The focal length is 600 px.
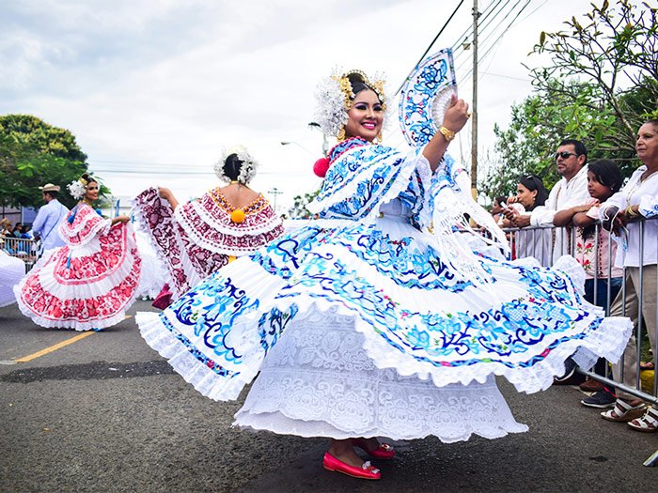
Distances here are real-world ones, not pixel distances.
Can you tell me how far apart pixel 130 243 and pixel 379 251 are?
242 inches

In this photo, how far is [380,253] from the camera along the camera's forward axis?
9.63 feet

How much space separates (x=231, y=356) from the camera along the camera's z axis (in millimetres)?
2678

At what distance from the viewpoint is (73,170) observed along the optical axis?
28.1 metres

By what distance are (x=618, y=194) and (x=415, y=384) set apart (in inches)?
90.9

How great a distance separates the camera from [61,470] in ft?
9.86

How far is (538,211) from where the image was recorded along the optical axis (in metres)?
5.36

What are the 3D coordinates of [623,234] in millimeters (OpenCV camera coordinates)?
(1947, -81, 3973)

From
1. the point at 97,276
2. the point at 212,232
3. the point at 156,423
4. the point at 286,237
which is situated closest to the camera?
the point at 286,237

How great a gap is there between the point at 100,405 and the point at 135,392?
15.5 inches

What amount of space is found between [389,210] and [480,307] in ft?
2.25

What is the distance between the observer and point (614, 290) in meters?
4.72

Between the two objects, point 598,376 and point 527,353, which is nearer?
point 527,353

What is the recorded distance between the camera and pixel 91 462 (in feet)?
10.2

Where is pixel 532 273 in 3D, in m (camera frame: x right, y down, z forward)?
(1.08, 0.14, 3.18)

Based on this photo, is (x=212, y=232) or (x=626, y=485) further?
(x=212, y=232)

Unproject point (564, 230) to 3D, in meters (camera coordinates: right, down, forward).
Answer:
(1.96, -0.13, 5.01)

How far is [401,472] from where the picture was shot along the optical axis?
9.86ft

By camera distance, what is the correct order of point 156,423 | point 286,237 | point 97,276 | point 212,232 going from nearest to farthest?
point 286,237
point 156,423
point 212,232
point 97,276

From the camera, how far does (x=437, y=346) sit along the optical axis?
257 centimetres

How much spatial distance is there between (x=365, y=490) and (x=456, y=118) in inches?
69.9

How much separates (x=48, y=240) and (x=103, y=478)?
750 centimetres
